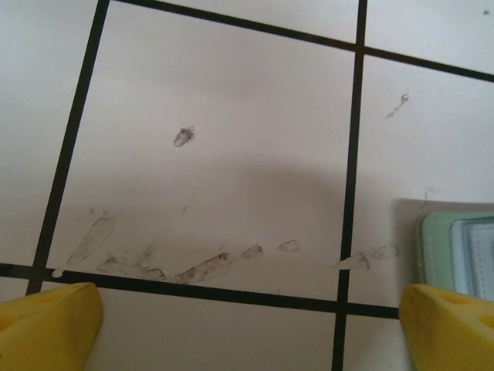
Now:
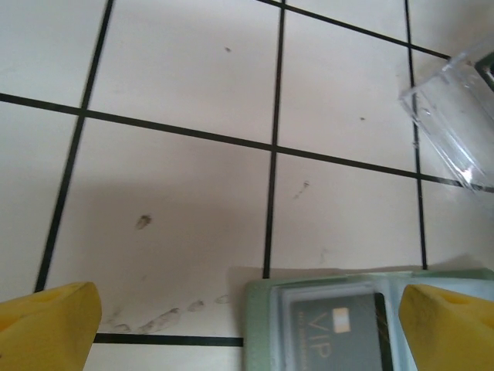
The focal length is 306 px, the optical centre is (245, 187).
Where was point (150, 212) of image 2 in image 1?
[193, 126]
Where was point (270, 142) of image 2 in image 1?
[354, 41]
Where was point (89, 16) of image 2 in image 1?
out of view
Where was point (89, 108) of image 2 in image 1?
out of view
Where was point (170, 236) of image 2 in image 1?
[219, 157]
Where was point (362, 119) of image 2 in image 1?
[485, 13]
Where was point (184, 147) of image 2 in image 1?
[237, 42]
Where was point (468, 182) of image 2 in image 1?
out of view
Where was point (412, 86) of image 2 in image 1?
out of view
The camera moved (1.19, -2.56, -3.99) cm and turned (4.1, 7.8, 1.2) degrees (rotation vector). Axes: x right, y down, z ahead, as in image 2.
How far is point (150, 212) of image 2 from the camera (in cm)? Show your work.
Match in image 1: (193, 126)
Lens distortion: small
Corrected for the turn = (193, 126) rotated by (-4.1, -7.8, -1.2) degrees = (149, 148)
Parallax in y = 148 - 212 = -64 px
Pixels from centre = 148 - 187 = -39 px
Depth = (focal length * move down - pixels from centre * move ahead) / parallax = (306 * (-2.56) - (-39) * (-3.99)) / (-64) = (-783.36 - 155.61) / (-64) = -938.97 / (-64) = 14.7 cm
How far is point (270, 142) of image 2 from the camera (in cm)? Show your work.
Match in image 1: (354, 41)
Lens distortion: small
Corrected for the turn = (354, 41) rotated by (-4.1, -7.8, -1.2) degrees = (304, 70)
Parallax in y = 70 - 142 = -72 px
Pixels from centre = 70 - 187 = -117 px
Depth = (focal length * move down - pixels from centre * move ahead) / parallax = (306 * (-2.56) - (-117) * (-3.99)) / (-72) = (-783.36 - 466.83) / (-72) = -1250.19 / (-72) = 17.4 cm
